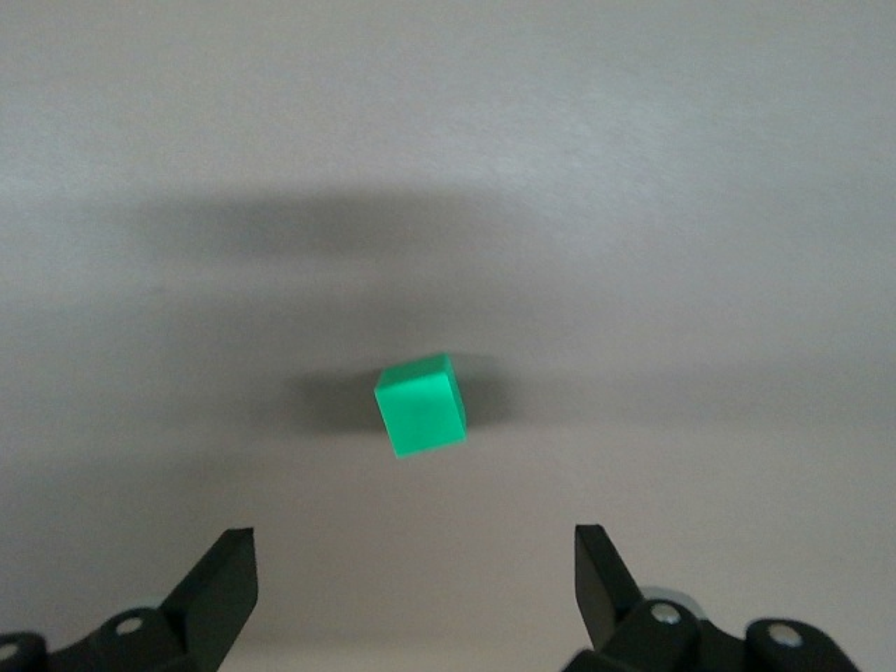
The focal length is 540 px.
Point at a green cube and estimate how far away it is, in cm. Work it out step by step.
Position in the image: (420, 405)
Opposite edges: (381, 416), (460, 395)
Size in pixels = √((460 - 381)² + (416 - 395)²) = 82 px
Physical size ≈ 3.8 cm
Depth = focal length · physical size / size in pixels = 540 · 3.8 / 82 = 25.0 cm
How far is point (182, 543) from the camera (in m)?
0.312
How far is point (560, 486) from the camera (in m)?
0.297
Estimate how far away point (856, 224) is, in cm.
25.7
